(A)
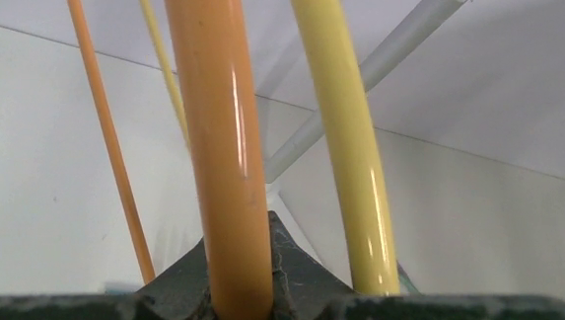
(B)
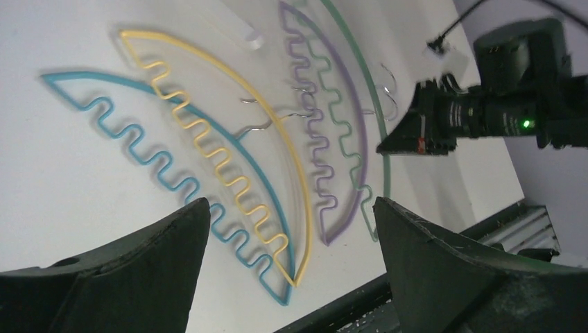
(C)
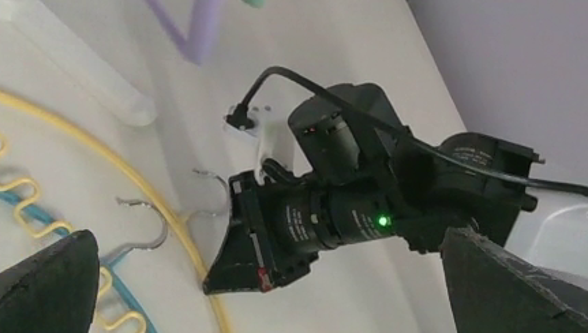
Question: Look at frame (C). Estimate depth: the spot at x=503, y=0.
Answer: 95.8 cm

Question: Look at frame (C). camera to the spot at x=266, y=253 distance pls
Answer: 47.2 cm

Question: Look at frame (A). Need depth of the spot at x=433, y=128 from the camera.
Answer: 72.1 cm

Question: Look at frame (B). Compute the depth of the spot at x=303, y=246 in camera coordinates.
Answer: 44.2 cm

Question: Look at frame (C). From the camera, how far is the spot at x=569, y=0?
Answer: 88.1 cm

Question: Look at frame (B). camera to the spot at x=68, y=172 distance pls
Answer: 34.1 cm

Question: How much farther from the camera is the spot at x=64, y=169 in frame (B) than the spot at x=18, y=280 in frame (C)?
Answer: 23.6 cm

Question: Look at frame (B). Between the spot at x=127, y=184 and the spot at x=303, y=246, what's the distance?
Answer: 25.1 cm

